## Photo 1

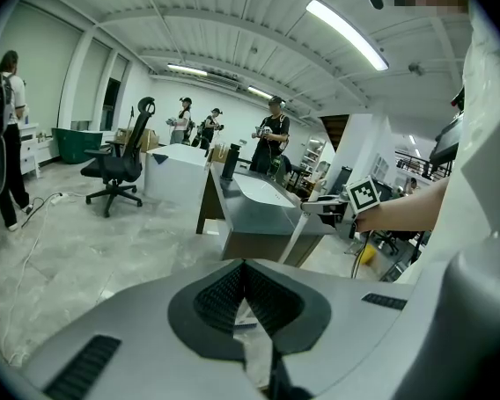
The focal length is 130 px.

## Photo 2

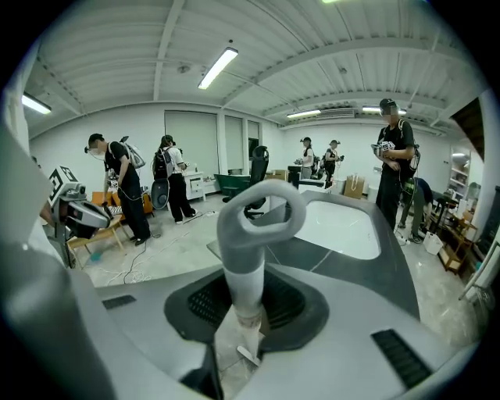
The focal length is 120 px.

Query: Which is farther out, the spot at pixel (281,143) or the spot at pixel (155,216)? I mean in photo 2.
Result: spot at pixel (281,143)
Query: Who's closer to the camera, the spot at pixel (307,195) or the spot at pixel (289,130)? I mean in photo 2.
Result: spot at pixel (307,195)
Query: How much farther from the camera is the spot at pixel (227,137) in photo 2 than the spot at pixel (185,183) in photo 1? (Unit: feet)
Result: 6.4
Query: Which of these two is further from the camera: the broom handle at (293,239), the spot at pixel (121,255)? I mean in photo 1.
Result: spot at pixel (121,255)
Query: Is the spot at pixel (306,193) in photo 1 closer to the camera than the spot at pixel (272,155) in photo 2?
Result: yes
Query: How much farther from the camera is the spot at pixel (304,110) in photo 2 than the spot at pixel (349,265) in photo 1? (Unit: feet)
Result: 4.0
